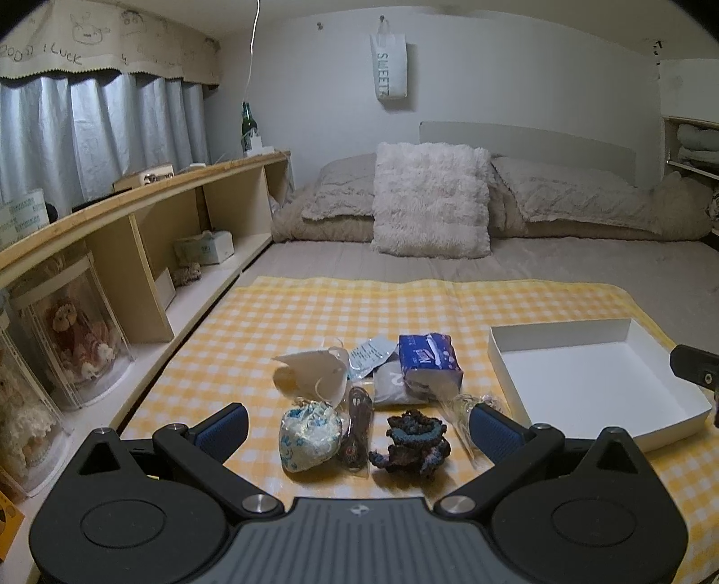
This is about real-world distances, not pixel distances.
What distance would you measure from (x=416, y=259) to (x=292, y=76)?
0.992 meters

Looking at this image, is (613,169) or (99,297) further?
(613,169)

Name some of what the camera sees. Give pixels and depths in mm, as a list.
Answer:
- fluffy white pillow (432, 200): 903 mm
- blue tissue pack (426, 360): 436 mm
- white face mask (315, 370): 450 mm
- floral pouch (309, 434): 343 mm
- brown packet (358, 418): 403 mm
- empty white box (597, 381): 431 mm

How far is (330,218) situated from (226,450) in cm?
102.9

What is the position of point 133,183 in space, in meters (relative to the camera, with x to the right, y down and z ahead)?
(-0.510, -0.322, 0.584)

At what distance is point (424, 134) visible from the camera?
122.4cm

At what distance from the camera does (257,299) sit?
2.417 feet

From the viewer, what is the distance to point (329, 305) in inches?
28.05

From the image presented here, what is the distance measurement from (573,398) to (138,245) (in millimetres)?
725

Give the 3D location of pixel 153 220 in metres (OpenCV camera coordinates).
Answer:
(-0.579, -0.294, 0.787)

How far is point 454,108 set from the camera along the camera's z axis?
1.150 meters

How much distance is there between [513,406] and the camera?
40.5 centimetres

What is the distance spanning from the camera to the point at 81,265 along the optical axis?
0.379 meters

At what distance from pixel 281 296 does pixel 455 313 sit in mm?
384

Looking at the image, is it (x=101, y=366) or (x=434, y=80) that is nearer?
(x=101, y=366)

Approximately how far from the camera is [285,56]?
1066mm

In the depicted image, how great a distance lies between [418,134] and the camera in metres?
1.229

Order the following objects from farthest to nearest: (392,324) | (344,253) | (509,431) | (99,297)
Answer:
(344,253)
(392,324)
(99,297)
(509,431)
